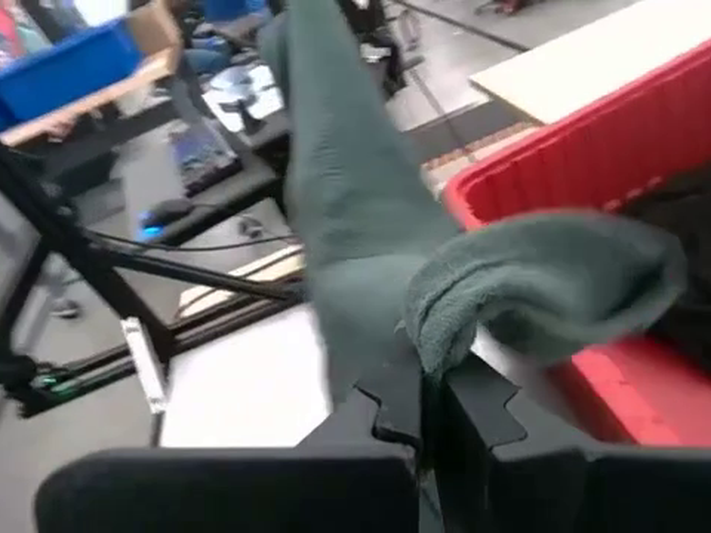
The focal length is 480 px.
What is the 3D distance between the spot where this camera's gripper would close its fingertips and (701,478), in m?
0.076

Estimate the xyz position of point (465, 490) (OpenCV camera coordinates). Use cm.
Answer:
(1.6, 3.3, 7.0)

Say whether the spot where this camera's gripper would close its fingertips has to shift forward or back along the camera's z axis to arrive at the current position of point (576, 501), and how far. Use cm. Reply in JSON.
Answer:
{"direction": "back", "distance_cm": 7.0}

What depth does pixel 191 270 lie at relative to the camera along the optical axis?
2.477ft

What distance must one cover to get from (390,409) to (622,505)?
0.036 meters

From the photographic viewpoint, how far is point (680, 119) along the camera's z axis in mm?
535

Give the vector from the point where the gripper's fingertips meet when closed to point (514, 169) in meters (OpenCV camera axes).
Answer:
(0.167, -0.130, 0.430)

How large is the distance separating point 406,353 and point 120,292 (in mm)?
725

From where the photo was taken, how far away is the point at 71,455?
6.428ft

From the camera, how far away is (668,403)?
0.461 meters

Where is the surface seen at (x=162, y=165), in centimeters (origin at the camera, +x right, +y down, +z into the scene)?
(-54.2, -28.5, 136.8)

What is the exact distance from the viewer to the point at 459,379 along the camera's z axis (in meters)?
0.078

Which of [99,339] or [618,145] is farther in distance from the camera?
[99,339]

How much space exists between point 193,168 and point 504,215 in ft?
3.031

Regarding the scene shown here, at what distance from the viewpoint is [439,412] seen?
0.276ft

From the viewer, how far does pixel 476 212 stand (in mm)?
557

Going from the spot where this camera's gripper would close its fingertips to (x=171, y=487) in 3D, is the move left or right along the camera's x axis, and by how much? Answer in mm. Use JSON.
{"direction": "left", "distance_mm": 28}

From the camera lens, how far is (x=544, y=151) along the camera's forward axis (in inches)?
20.94

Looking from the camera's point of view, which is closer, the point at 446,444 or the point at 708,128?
the point at 446,444

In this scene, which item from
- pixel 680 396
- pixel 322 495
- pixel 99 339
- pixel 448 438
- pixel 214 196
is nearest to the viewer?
pixel 322 495

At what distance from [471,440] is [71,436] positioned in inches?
95.58

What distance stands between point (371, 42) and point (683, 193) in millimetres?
528

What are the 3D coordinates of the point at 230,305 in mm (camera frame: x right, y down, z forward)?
(-215, 68, 835)

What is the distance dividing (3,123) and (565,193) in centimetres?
232.8

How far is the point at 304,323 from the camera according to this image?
0.774m

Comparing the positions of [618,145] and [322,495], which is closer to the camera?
[322,495]

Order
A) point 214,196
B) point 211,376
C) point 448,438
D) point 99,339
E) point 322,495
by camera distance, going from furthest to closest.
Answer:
point 99,339 > point 214,196 > point 211,376 > point 448,438 > point 322,495
